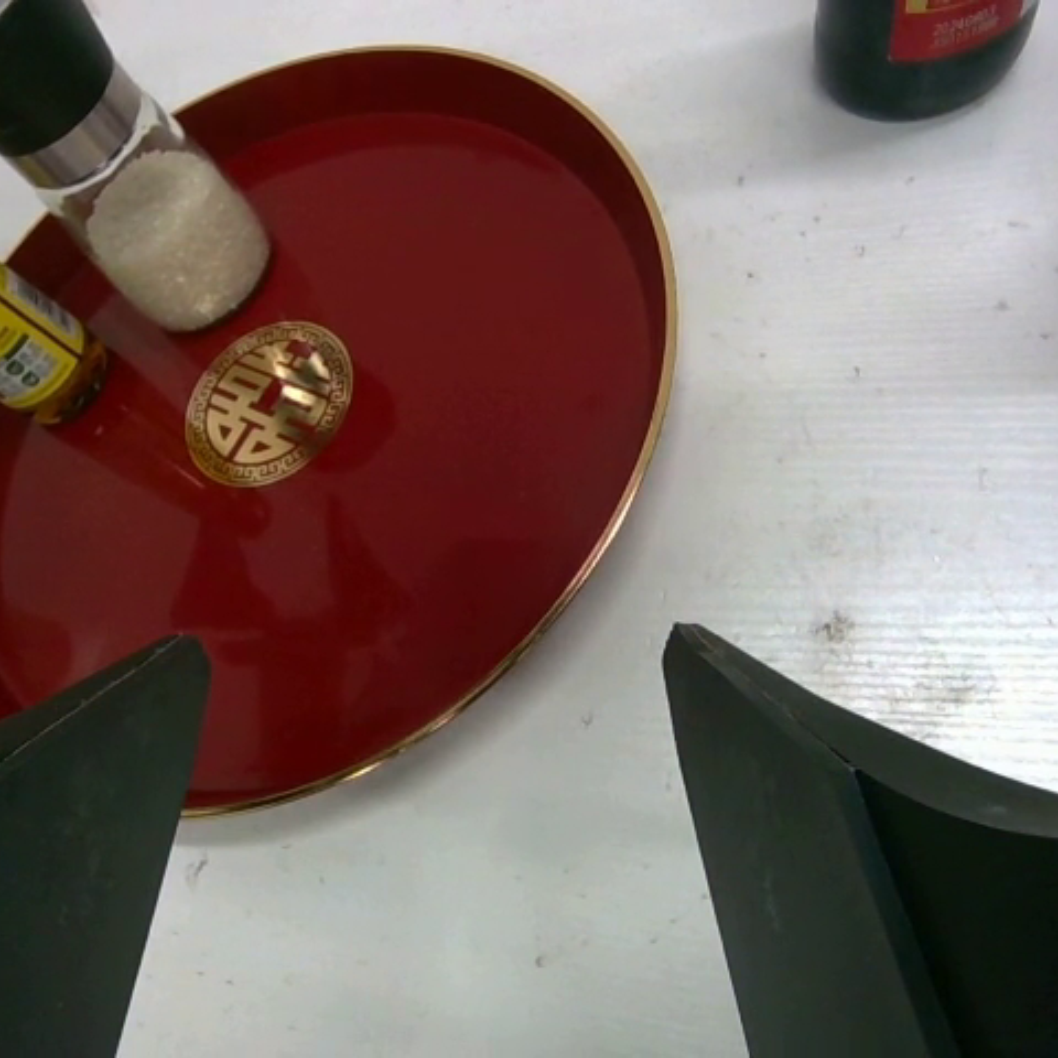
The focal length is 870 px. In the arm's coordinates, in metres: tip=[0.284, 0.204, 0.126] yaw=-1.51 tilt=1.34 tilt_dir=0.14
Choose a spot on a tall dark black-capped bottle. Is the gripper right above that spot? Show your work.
Tall dark black-capped bottle: pixel (895, 60)
Going straight down, the gripper lands at: (576, 766)
Gap right in the image ≈ 0.121 m
Gap up in the image ≈ 0.197 m
Image right, in the arm's axes = (cos(yaw), sin(yaw)) = (cos(-1.51), sin(-1.51)) = (0.061, -0.998)
Image up, in the arm's axes = (-sin(yaw), cos(yaw)) = (0.998, 0.061)
Move = gap right · image right + gap up · image up = 0.121 · (0.061, -0.998) + 0.197 · (0.998, 0.061) = (0.204, -0.109) m
Target = tip + move = (0.284, 0.204) + (0.204, -0.109) = (0.488, 0.095) m
Length of the move = √(0.204² + (-0.109)²) = 0.231 m
Lined up (within 0.02 m)? 0.231 ≥ 0.02, so no
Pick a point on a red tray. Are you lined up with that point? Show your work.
Red tray: pixel (474, 274)
Going straight down, the gripper lands at: (576, 766)
Gap right in the image ≈ -0.022 m
Gap up in the image ≈ 0.174 m
Image right, in the arm's axes = (cos(yaw), sin(yaw)) = (cos(-1.51), sin(-1.51)) = (0.061, -0.998)
Image up, in the arm's axes = (-sin(yaw), cos(yaw)) = (0.998, 0.061)
Move = gap right · image right + gap up · image up = -0.022 · (0.061, -0.998) + 0.174 · (0.998, 0.061) = (0.172, 0.033) m
Target = tip + move = (0.284, 0.204) + (0.172, 0.033) = (0.456, 0.237) m
Length of the move = √(0.172² + 0.033²) = 0.175 m
Lined up (within 0.02 m)? 0.175 ≥ 0.02, so no
